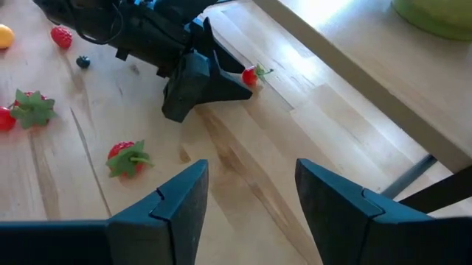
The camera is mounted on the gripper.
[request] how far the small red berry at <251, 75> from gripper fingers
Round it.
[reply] 0.22 m
